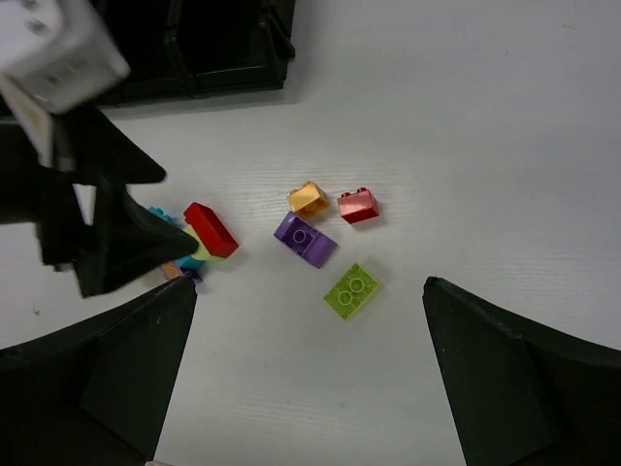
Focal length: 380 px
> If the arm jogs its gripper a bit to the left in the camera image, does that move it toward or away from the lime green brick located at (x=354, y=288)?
away from
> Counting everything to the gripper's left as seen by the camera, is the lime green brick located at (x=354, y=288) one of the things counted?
no
